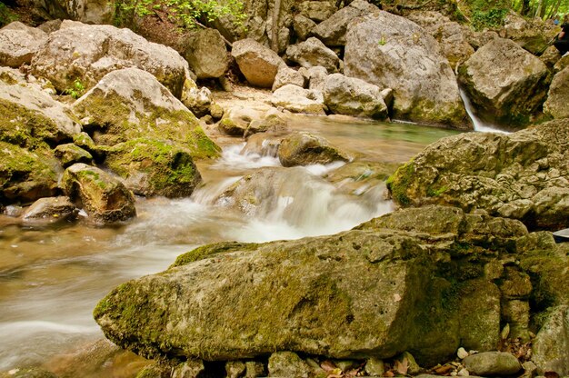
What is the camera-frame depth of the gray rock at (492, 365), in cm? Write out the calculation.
Opposite edges: (463, 363), (521, 364)
Actual span across the line of sight ≈ 33.3 cm
Span in pixels = √((521 - 463)² + (364 - 363)²) = 58 px
Focal length ≈ 400 px
Depth = focal length · actual span / span in pixels = 400 · 33.3 / 58 = 229.7 cm
